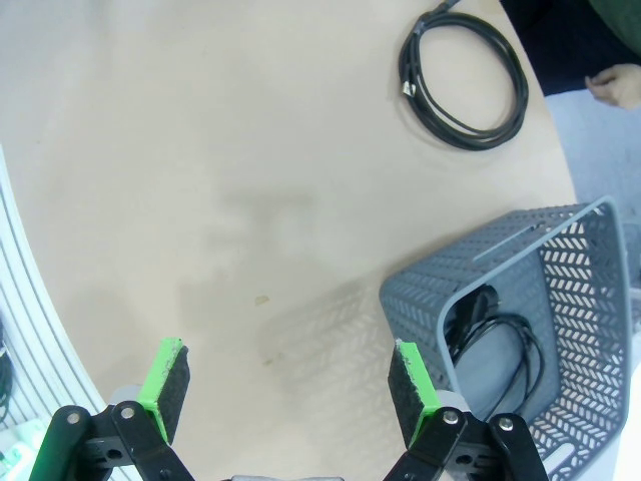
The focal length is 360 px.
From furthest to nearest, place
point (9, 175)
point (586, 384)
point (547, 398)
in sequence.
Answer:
point (547, 398) → point (586, 384) → point (9, 175)

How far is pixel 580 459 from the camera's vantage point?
295 millimetres

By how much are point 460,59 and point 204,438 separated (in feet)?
1.56

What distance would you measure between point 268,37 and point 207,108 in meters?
0.09

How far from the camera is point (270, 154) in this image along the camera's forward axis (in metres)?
0.31

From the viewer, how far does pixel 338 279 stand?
0.33 meters

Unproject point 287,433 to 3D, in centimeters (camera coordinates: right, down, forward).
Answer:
(-3.3, 18.4, 33.0)

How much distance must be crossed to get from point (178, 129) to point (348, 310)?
22.3 centimetres

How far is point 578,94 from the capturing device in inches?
57.19

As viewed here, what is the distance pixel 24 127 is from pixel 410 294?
0.39 metres

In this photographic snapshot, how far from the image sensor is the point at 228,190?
304mm

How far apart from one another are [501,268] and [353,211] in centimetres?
14.6

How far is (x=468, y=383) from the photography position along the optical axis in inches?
14.40

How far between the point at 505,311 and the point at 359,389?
18.4 centimetres

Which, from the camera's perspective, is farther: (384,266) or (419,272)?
(384,266)

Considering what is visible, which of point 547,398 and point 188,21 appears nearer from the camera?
point 188,21

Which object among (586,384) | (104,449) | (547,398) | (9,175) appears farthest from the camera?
(547,398)

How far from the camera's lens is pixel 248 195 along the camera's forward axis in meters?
0.31

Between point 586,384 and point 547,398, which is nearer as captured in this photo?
point 586,384

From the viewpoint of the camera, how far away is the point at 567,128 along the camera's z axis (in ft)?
4.70

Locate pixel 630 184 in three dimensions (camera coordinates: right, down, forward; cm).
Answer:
(183.2, -37.5, 156.6)

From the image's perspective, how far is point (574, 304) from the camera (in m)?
0.34

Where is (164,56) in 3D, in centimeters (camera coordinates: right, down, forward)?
(-14.3, -17.6, 28.1)
